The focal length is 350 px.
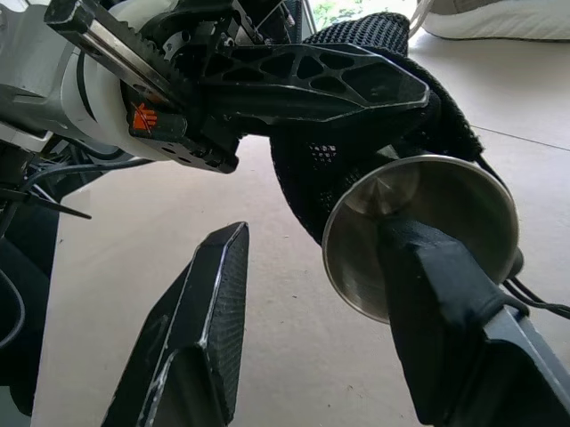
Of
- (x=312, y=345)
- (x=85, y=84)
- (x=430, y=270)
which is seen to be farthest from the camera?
(x=312, y=345)

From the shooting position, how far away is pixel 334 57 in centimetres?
9.9

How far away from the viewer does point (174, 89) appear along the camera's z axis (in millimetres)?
104

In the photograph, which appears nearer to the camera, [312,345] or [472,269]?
[472,269]

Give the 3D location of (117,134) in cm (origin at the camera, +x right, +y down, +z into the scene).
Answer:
(-6.0, -2.8, 12.9)

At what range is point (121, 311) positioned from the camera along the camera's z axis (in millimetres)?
266

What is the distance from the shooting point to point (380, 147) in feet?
0.339

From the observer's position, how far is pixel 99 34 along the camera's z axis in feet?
0.274

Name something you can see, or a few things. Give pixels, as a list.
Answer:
- black drawstring pouch (321, 169)

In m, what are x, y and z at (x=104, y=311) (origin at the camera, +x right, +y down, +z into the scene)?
(-0.138, 0.078, 0.274)

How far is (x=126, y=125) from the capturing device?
0.128 meters

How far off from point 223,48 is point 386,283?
0.085 m

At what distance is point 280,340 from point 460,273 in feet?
0.490

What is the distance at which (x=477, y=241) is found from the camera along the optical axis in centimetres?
10.9

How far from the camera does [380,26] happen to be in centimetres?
14.1

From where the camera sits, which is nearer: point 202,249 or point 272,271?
point 202,249

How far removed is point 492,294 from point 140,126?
0.108 metres

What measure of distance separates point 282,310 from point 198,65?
147 millimetres
